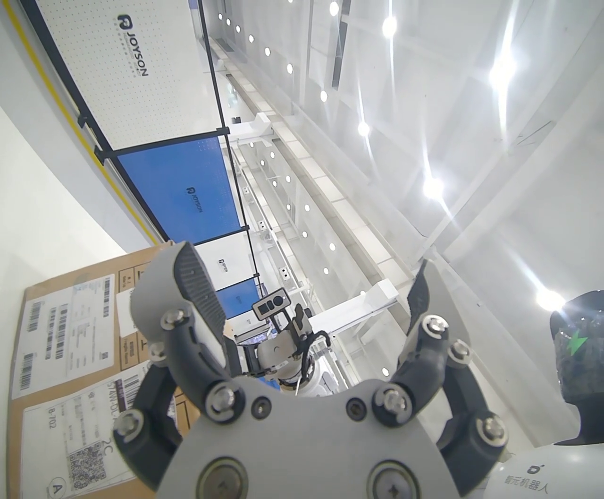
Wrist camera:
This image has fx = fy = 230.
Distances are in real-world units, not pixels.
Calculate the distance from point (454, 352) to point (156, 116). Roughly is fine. Close to 8 feet.
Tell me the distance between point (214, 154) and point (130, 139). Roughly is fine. About 2 feet apart.
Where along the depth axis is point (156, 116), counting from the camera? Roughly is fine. Approximately 6 feet.
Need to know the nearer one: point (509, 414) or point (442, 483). Point (442, 483).
